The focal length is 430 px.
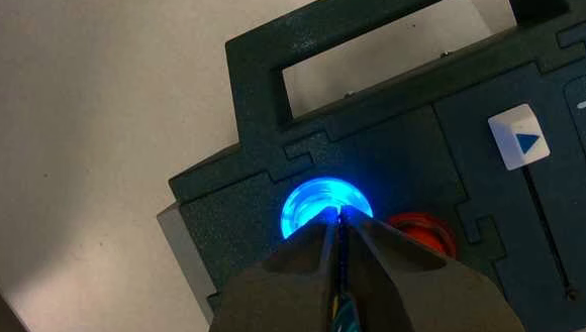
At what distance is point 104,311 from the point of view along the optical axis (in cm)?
28.0

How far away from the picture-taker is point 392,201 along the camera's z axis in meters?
0.15

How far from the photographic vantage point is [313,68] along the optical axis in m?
0.24

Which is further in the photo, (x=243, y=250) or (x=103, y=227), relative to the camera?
(x=103, y=227)

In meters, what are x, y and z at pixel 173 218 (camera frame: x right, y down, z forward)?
(-0.045, 0.020, 0.166)

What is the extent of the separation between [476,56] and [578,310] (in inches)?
3.98

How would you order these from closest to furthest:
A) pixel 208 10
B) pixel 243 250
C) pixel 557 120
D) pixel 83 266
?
pixel 557 120 < pixel 243 250 < pixel 208 10 < pixel 83 266

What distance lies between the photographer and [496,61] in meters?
0.14

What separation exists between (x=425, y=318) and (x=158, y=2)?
231 mm

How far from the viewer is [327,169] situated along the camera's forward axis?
155mm

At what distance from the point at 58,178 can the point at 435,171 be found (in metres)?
0.23

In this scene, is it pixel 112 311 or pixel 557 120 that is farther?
pixel 112 311

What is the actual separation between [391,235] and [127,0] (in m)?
0.22

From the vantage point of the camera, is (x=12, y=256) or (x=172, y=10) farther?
(x=12, y=256)

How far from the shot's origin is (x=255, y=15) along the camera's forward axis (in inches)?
9.25

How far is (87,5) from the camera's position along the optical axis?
245 millimetres

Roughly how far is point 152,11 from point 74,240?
0.15m

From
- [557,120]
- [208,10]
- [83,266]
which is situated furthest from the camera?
[83,266]

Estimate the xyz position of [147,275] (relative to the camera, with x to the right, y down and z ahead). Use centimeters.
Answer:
(-8.9, 6.8, 27.2)

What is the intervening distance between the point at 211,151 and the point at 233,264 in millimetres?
100

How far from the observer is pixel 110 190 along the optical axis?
264mm

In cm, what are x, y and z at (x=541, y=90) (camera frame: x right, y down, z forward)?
(8.4, -2.6, 14.0)

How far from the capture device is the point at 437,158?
149 mm
